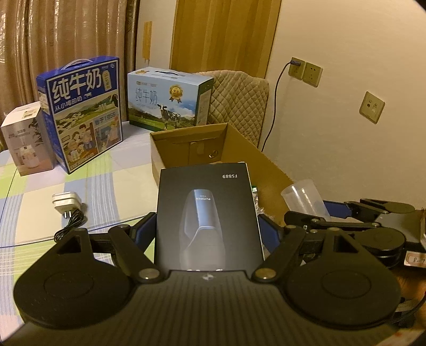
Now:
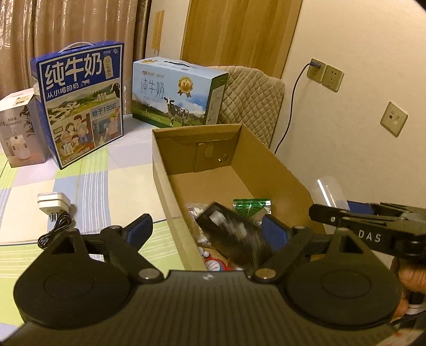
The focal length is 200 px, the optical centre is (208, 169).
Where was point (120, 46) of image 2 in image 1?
[116, 61]
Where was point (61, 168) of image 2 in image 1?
[69, 172]
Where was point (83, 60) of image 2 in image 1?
[85, 75]
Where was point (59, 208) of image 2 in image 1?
[72, 206]
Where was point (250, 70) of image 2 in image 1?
[235, 73]
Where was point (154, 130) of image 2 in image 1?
[151, 134]
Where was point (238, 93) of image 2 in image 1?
[225, 95]
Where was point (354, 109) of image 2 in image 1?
[334, 101]
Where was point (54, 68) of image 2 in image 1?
[60, 84]
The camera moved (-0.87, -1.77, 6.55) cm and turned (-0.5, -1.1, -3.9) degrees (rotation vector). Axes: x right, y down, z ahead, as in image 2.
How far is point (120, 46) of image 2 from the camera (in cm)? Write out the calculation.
In image 1: (116, 61)
Lens distortion: too large to triangulate
Estimated depth ≈ 38.6 cm
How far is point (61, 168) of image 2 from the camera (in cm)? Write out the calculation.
In image 1: (69, 172)
Lens distortion: too large to triangulate
Estimated depth ≈ 41.0 cm
